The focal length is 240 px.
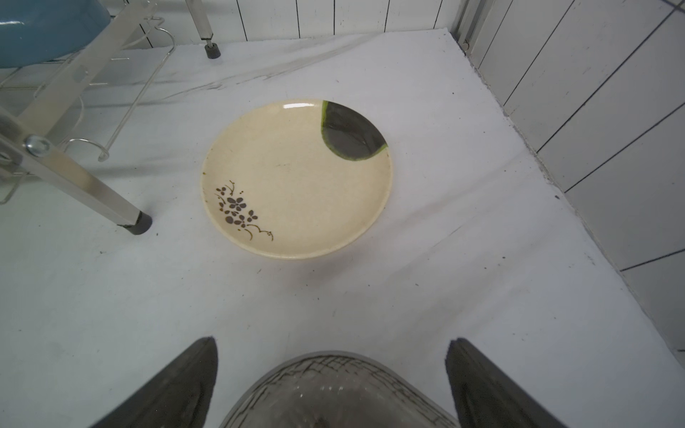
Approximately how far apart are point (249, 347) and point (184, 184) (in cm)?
14.3

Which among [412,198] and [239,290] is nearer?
[239,290]

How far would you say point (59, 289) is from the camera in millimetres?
165

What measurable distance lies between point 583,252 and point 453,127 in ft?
0.481

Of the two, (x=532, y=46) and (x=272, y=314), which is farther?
(x=532, y=46)

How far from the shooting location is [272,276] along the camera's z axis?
0.169 meters

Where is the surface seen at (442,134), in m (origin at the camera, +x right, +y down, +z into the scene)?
(0.110, -0.076, 0.246)

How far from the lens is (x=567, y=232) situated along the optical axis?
193 mm

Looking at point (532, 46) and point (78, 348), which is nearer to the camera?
point (78, 348)

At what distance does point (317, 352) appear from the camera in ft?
0.477

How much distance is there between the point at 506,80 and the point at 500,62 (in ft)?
0.091

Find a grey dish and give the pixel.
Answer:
(334, 392)

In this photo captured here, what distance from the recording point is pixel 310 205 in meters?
0.194

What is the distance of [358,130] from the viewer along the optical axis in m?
0.231

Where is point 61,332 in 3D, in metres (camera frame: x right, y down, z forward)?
(-0.174, 0.070, 0.151)

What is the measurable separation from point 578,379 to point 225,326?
0.708 ft

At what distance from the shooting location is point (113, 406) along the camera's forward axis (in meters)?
0.132

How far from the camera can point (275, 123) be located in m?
0.240
